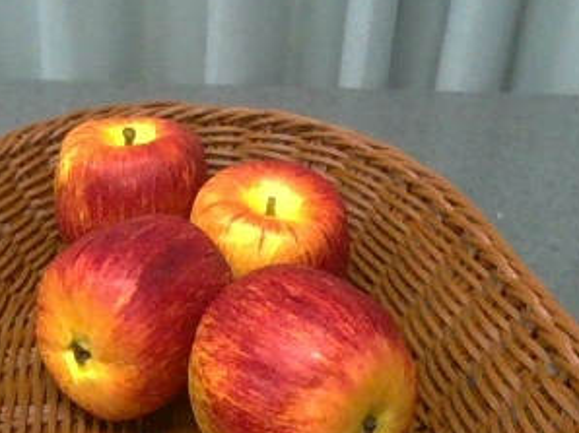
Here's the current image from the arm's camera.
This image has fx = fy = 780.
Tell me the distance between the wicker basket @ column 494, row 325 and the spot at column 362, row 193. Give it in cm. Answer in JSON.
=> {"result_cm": 10.7}
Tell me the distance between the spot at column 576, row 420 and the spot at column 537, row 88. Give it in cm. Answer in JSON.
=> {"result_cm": 49.6}
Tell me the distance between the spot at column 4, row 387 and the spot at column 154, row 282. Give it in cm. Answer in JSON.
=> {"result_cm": 9.1}
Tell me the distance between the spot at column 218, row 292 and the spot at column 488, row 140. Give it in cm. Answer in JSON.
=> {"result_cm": 35.6}
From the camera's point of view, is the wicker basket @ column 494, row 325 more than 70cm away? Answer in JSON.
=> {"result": false}
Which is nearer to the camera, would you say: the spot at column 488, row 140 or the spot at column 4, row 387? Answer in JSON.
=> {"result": "spot at column 4, row 387"}
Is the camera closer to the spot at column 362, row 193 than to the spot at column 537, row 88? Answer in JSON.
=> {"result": true}
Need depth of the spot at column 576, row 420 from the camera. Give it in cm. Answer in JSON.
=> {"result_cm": 23.4}
